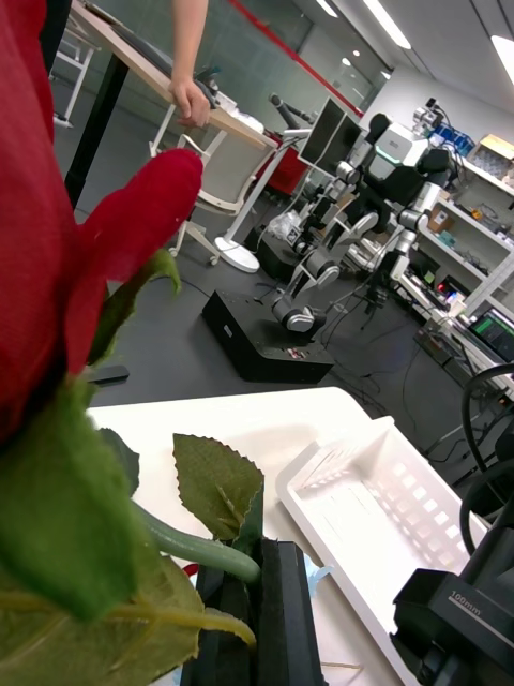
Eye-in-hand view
is the surface at (x=319, y=354) nearer to camera compared to the surface at (x=440, y=534)
Answer yes or no.
No
depth of the surface at (x=424, y=61) relative to the surface at (x=171, y=430), how much more
I need it in meters.
5.18 m
From where this photo was taken, how far away is the surface at (x=398, y=49), in meters?
5.88 m
distance camera the surface at (x=399, y=437)
I need it in meters.
0.75 m
For this image, is the surface at (x=357, y=382) less than 1.4 m away from the camera? Answer yes or no.
No
If you measured straight from the surface at (x=440, y=534) to the surface at (x=357, y=382) with a ruler, what would you get, in meters?
2.51 m
